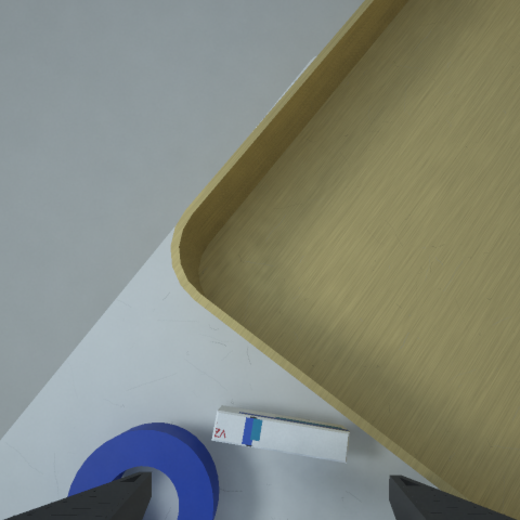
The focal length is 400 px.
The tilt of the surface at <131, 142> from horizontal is 0°.
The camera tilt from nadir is 13°.
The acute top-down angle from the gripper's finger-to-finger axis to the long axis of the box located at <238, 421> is 8°.
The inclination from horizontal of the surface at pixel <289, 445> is 1°.
